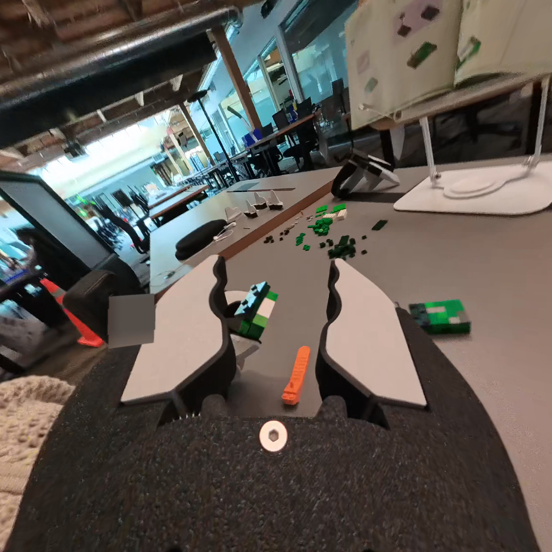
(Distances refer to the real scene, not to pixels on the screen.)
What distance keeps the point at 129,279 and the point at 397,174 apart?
4.225 feet

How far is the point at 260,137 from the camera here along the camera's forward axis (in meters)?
3.753

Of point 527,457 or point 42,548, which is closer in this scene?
point 42,548

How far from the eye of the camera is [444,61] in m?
0.329

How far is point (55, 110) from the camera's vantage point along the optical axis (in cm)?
376.0

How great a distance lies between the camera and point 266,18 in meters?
4.720

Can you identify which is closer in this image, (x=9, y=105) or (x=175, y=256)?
(x=175, y=256)

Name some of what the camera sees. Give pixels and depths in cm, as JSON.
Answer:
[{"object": "orange brick separator", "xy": [295, 376], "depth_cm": 26.6}, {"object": "flat green assembly", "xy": [439, 316], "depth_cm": 23.9}]

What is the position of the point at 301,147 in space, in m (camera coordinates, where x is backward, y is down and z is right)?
(-3.213, -1.789, 0.349)

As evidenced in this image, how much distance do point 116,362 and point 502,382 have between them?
0.269 m

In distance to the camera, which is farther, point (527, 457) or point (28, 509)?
point (527, 457)

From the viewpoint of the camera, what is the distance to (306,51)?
4.600 metres

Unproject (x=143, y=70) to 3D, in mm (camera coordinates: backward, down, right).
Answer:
(-4067, -3607, -2335)

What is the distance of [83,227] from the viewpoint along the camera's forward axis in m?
0.748

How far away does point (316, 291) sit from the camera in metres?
0.383

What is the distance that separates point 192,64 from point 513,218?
5946 mm

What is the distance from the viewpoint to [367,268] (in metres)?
0.373

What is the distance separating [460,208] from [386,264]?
0.167m
